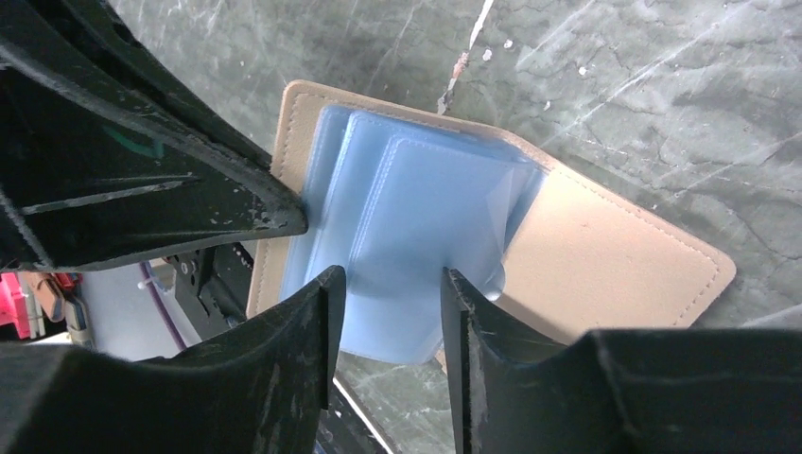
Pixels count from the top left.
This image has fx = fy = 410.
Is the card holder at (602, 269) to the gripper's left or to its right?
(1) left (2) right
2

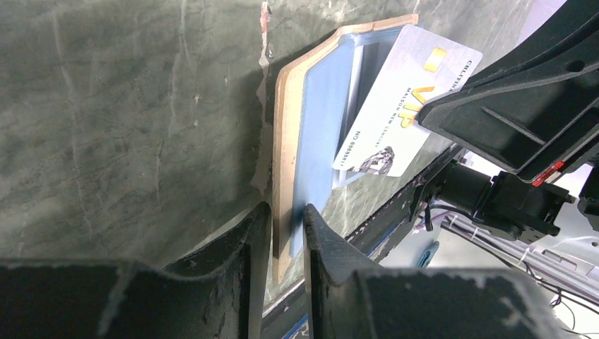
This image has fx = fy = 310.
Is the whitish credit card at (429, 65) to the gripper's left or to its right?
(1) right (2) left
1

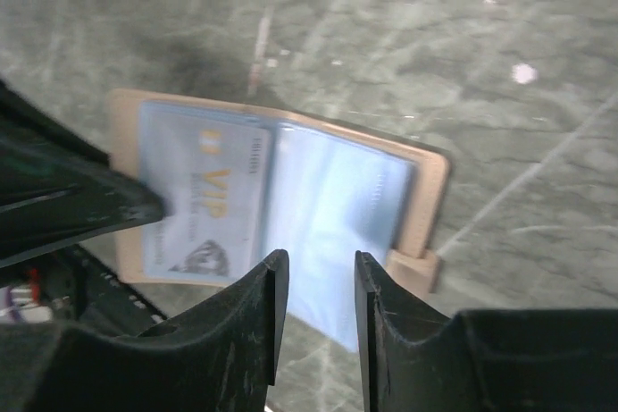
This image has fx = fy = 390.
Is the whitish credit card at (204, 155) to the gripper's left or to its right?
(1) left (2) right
1

